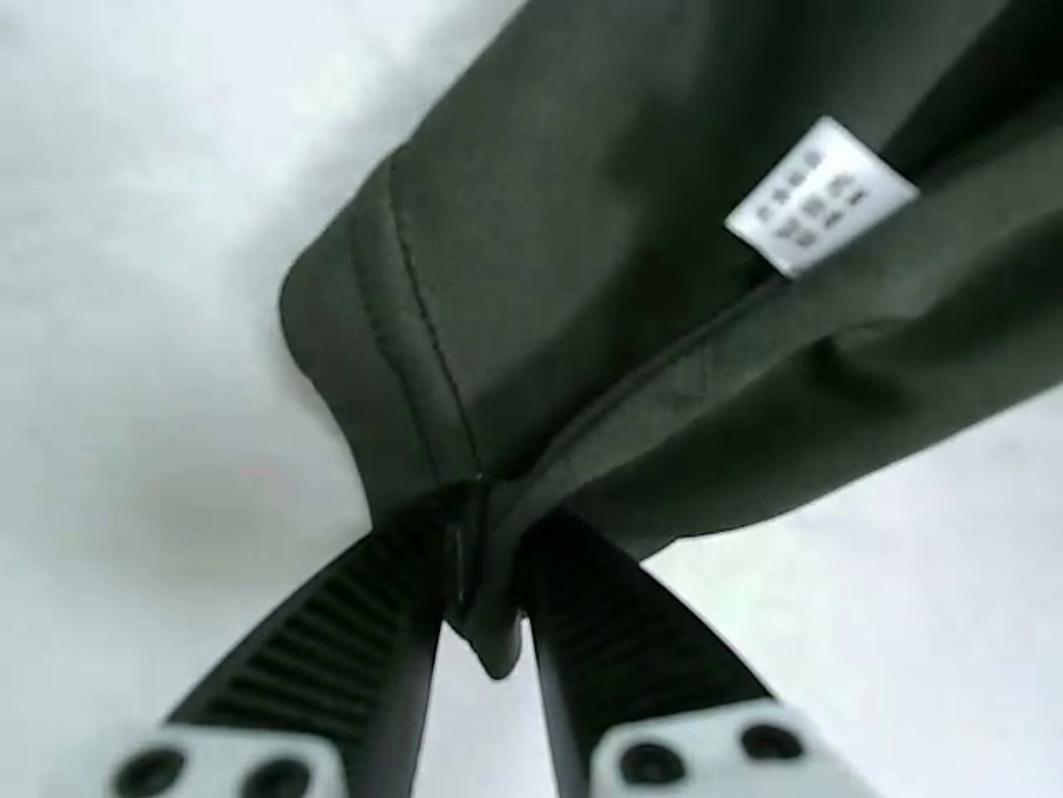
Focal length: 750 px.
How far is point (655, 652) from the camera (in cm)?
8.9
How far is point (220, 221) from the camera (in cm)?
10.8
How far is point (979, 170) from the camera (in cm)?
9.4
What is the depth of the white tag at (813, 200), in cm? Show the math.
Physical size ≈ 1.5 cm
Endpoints: (777, 166), (853, 238)
Apparent size = √((853 − 777)² + (238 − 166)²) = 105 px
Distance = focal length × physical size ÷ apparent size = 750 × 1.5 ÷ 105 = 10.7 cm
